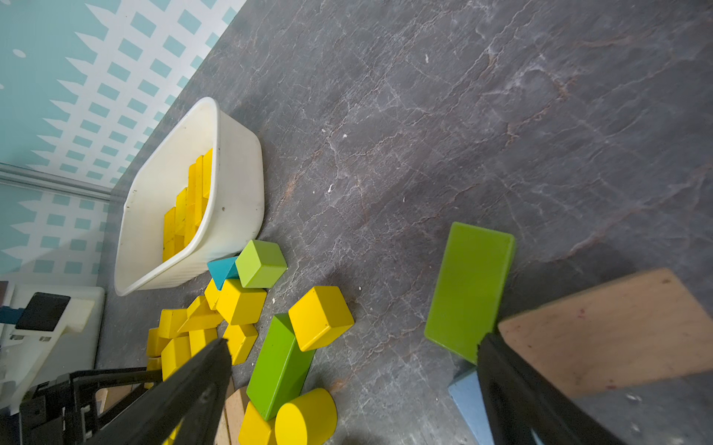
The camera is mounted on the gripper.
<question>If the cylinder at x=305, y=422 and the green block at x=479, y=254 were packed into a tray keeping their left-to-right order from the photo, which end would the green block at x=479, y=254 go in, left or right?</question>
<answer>right</answer>
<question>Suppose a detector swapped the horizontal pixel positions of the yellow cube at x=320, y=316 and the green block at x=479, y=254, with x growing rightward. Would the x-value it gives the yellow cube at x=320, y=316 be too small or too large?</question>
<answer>too large</answer>
